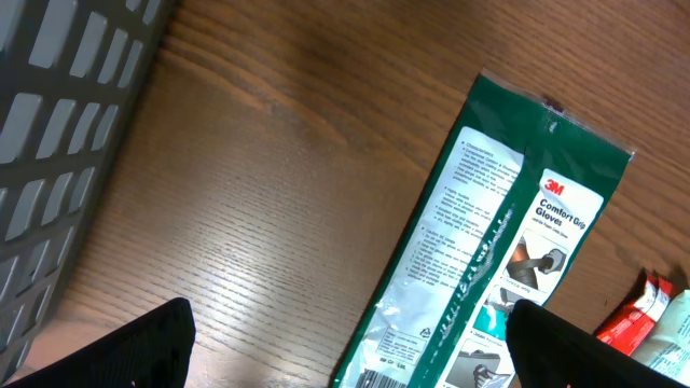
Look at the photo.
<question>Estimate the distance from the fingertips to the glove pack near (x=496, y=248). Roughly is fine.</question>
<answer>20cm</answer>
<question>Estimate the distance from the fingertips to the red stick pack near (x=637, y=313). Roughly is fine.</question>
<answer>31cm</answer>
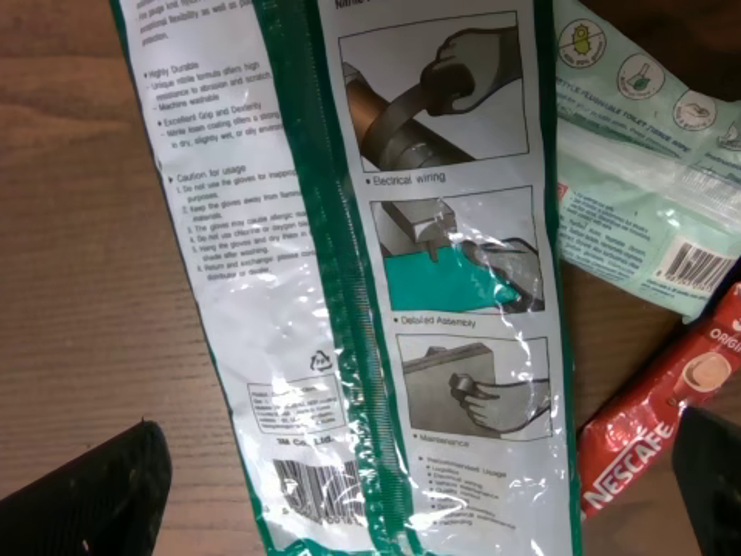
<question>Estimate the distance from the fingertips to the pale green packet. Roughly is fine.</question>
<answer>12cm</answer>
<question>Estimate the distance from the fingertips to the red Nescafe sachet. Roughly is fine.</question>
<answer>15cm</answer>
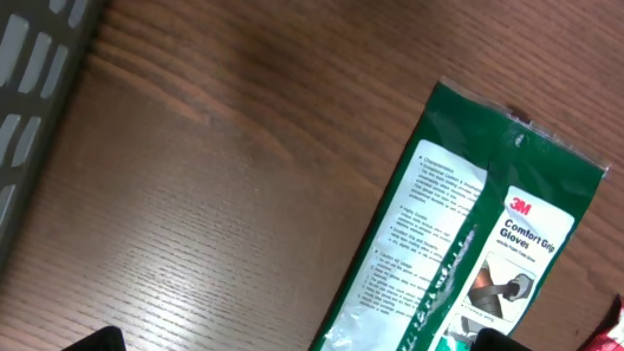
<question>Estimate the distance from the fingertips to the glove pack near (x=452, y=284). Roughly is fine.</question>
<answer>20cm</answer>
